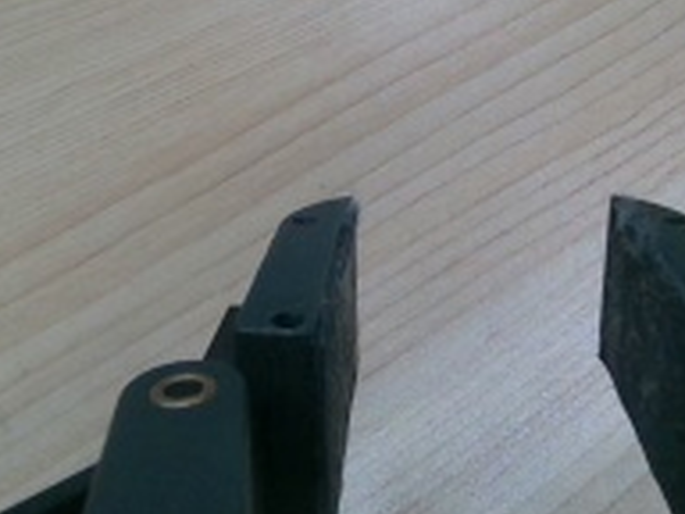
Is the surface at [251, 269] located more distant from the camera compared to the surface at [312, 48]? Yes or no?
No
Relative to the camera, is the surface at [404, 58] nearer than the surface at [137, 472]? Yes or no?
No
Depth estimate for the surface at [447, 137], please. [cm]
About 19.4 cm
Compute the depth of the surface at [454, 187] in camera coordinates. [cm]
About 18.6 cm
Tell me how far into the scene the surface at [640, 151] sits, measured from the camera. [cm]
About 18.5 cm
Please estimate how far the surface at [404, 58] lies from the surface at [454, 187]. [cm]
About 4.5 cm
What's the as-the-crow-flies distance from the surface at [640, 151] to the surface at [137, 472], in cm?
About 15.7 cm
